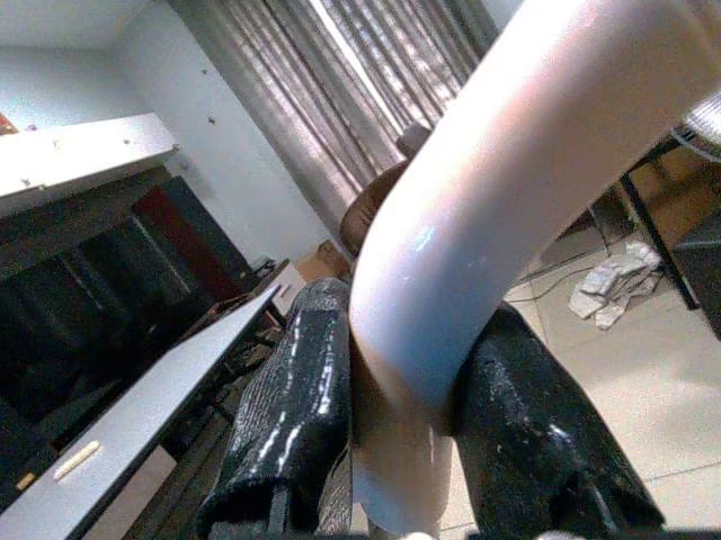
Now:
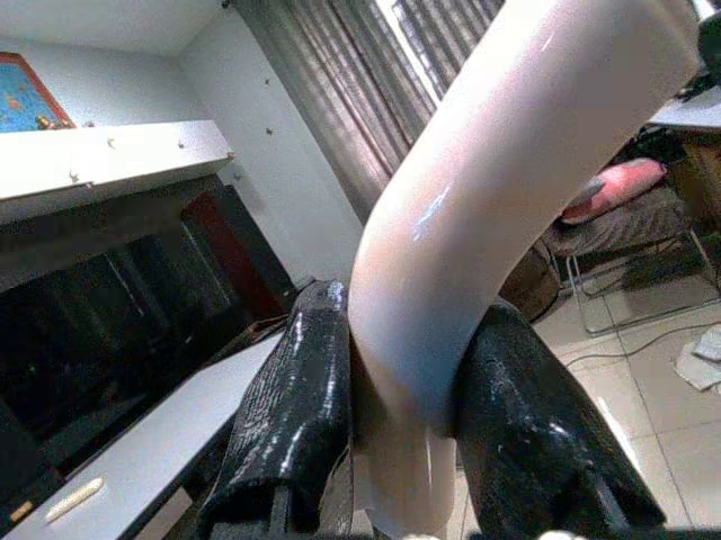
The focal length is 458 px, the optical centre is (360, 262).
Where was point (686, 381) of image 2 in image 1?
[575, 313]
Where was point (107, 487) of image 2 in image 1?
[103, 447]
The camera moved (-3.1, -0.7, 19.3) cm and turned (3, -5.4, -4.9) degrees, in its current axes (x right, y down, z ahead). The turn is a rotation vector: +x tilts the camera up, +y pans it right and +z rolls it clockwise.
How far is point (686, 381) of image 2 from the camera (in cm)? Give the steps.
Same point in image 1: (575, 313)
Lens distortion: small
Corrected for the turn = (575, 313) rotated by (-3, 5.4, 4.9) degrees = (626, 362)
Parallax in x = 626 − 686 = -60 px
Pixels from centre = 626 − 360 = 266 px
Depth = (focal length × move right − pixels from centre × move ahead) / parallax = (458 × (-3.1) − 266 × 19.3) / (-60) = (-1419.8 − 5133.8) / (-60) = -6553.6 / (-60) = 109.2 cm
